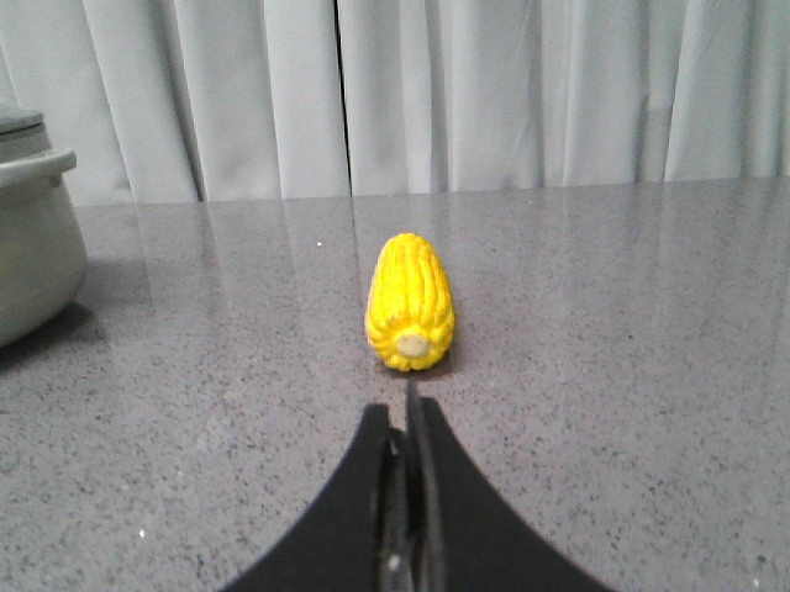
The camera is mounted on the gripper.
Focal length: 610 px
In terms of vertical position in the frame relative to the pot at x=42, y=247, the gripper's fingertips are further down.
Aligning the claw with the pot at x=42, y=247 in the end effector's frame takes 230 mm to the left and 47 mm down.
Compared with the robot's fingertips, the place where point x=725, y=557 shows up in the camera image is lower.
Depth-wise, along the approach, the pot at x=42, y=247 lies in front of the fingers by 279 mm.
